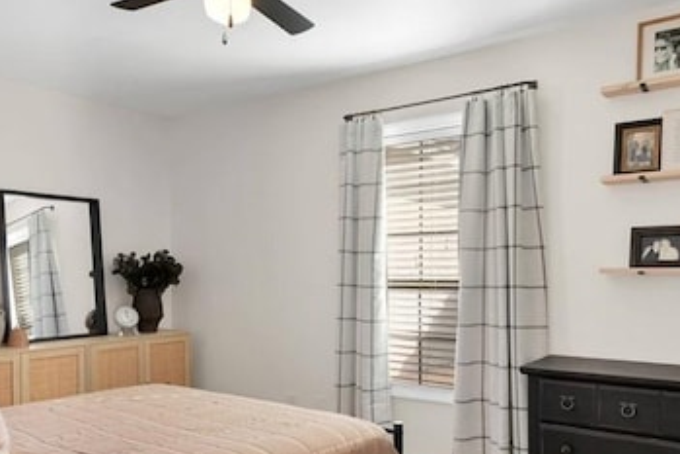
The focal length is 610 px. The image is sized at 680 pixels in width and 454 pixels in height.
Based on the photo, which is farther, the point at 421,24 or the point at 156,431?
the point at 421,24

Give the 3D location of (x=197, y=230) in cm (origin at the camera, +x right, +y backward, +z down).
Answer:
(-115, -498, 4)

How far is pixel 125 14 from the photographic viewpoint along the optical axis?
10.3ft

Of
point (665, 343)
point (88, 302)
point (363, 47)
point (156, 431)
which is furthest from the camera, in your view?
point (88, 302)

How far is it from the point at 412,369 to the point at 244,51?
7.26ft

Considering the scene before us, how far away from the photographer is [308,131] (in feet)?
14.2

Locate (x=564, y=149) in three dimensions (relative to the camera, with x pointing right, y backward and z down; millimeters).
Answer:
(1206, -3262, -411)

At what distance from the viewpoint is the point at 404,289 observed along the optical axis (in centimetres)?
395

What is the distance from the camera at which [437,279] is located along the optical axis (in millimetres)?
3820

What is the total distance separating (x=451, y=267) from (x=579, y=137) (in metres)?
1.08

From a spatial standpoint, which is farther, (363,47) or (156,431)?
(363,47)

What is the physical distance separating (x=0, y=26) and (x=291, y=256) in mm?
2177

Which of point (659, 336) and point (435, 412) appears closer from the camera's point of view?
point (659, 336)

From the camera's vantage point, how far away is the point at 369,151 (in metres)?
3.92

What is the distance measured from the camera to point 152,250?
16.5 feet

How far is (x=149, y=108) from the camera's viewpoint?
4939 mm

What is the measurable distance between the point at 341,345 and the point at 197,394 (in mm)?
1133

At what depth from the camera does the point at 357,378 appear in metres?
3.82

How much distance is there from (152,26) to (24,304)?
6.88ft

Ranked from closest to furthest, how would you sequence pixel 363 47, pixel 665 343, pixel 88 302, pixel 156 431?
pixel 156 431
pixel 665 343
pixel 363 47
pixel 88 302

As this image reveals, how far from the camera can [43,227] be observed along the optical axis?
4.29 meters

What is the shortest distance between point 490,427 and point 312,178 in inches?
80.7

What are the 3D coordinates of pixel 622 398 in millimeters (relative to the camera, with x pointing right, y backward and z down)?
(1235, -2555, 751)
